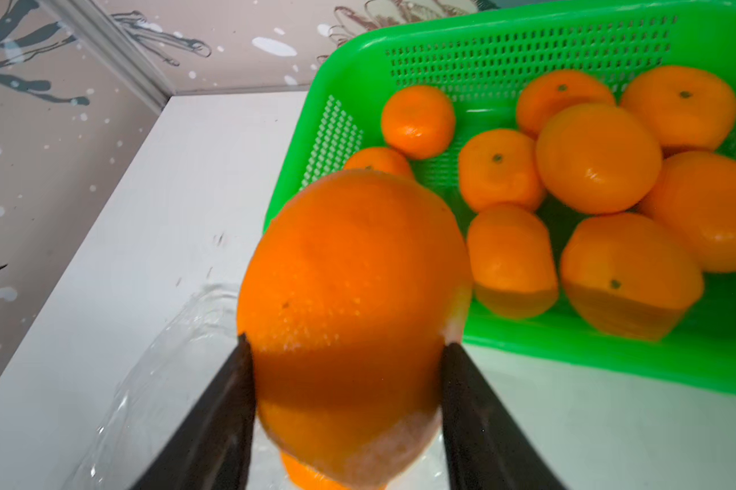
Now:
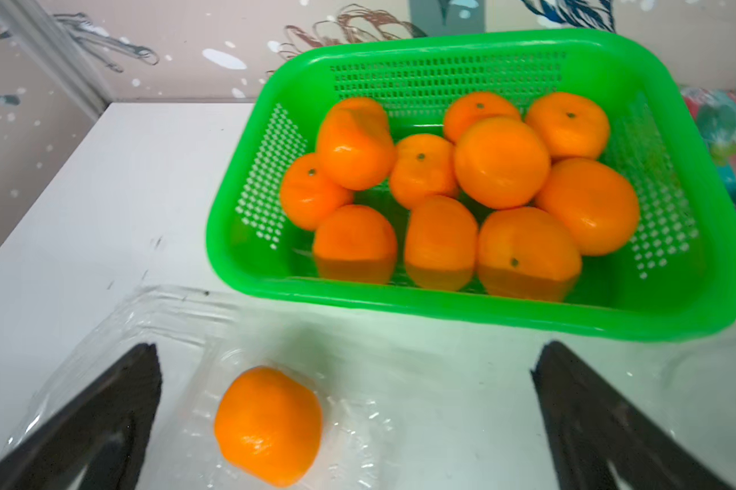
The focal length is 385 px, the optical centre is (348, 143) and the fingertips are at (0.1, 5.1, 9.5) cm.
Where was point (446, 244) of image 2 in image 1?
[528, 261]
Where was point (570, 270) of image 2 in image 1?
[690, 295]
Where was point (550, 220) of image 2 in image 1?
[661, 231]
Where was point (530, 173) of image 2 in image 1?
[634, 173]
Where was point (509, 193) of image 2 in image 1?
[608, 197]
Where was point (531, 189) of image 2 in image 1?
[637, 192]
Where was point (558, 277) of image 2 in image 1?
[674, 304]
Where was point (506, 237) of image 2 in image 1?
[605, 253]
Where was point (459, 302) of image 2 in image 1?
[547, 338]
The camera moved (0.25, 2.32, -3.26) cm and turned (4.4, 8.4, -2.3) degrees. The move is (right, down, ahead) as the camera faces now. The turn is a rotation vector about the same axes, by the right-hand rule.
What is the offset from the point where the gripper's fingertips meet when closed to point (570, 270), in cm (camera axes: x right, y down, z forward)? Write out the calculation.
Same point in image 1: (690, 295)
Lens distortion: small
Corrected for the turn = (690, 295) rotated by (-4.4, -8.4, 2.3) degrees = (603, 323)
Disparity in y = 323 - 270 = 53 px
Pixels from centre = 323 - 143 = 180 px
Depth = (focal length · move down - pixels from centre · move ahead) / disparity = (385 · 2.32 - 180 · (-3.26)) / 53 = (893.2 - (-586.8)) / 53 = 1480 / 53 = 27.9 cm
Right of the camera ≈ 16.2 cm
Down from the camera ≈ 8.6 cm
From the fingertips = (right, down, depth) - fingertips = (16.2, 8.6, 27.9) - (0.1, 5.1, 9.5) = (16.1, 3.5, 18.4) cm
Between the fingers? no
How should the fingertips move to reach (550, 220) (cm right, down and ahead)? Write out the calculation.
Same point in image 1: (661, 231)
Lens distortion: small
Corrected for the turn = (661, 231) rotated by (-4.4, -8.4, 2.3) degrees = (578, 263)
Disparity in y = 263 - 220 = 43 px
Pixels from centre = 263 - 143 = 120 px
Depth = (focal length · move down - pixels from centre · move ahead) / disparity = (385 · 2.32 - 120 · (-3.26)) / 43 = (893.2 - (-391.2)) / 43 = 1284.4 / 43 = 29.9 cm
Right of the camera ≈ 15.8 cm
Down from the camera ≈ 5.6 cm
From the fingertips = (right, down, depth) - fingertips = (15.8, 5.6, 29.9) - (0.1, 5.1, 9.5) = (15.7, 0.5, 20.4) cm
Between the fingers? no
